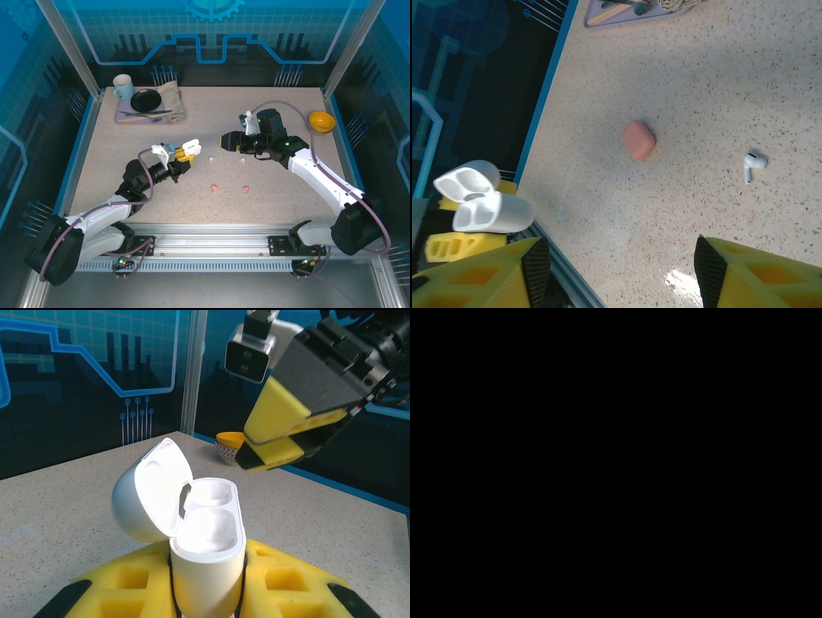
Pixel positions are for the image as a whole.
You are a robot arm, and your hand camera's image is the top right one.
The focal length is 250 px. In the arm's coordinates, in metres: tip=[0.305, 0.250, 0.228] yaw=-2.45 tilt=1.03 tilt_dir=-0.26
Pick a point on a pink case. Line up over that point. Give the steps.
Pink case: at (638, 140)
Spot straight below the gripper: (779, 241)
Error right in the image: about -0.153 m
Error up in the image: about 0.143 m
Image right, in the arm's axes = (cos(yaw), sin(yaw)) = (cos(-2.45), sin(-2.45)) = (-0.770, -0.638)
Image up, in the arm's axes = (-sin(yaw), cos(yaw)) = (0.638, -0.770)
Move = error right * image right + error up * image up = -0.153 * (-0.770, -0.638) + 0.143 * (0.638, -0.770) = (0.209, -0.012) m
Target = tip + move = (0.305, 0.250) + (0.209, -0.012) = (0.514, 0.238) m
Distance to move = sqrt(0.209^2 + (-0.012)^2) = 0.209 m
Lined up to begin with (within 0.02 m)? 0.209 >= 0.02, so no
